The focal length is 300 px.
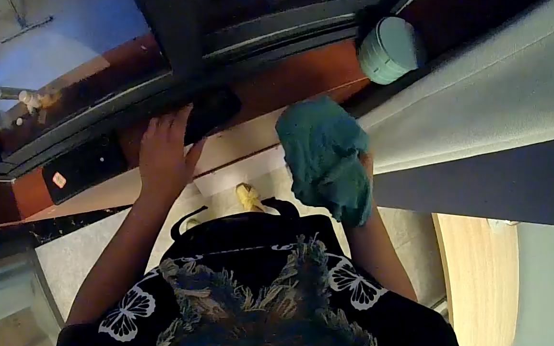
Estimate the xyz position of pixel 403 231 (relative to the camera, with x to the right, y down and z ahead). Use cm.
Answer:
(75.5, 32.7, 159.0)

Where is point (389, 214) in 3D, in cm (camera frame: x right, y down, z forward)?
(65.2, 22.6, 158.8)

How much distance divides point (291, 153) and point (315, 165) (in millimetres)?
41

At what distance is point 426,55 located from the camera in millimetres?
451

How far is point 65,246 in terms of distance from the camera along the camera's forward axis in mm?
1271

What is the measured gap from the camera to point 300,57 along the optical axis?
501 mm

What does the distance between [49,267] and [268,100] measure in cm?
160.8

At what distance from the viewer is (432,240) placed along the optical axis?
138.7cm

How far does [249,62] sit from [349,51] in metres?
0.21

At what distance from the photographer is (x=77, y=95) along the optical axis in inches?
17.15

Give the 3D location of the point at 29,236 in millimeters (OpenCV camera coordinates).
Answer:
(-1300, 342, 1136)

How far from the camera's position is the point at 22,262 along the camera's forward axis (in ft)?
3.57

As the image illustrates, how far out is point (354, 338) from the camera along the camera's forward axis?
7.15 inches

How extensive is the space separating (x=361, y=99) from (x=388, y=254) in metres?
0.36

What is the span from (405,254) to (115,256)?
1787 mm

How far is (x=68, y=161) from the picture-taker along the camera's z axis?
415mm

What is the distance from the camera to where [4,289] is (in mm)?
959

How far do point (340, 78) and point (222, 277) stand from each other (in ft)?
1.48
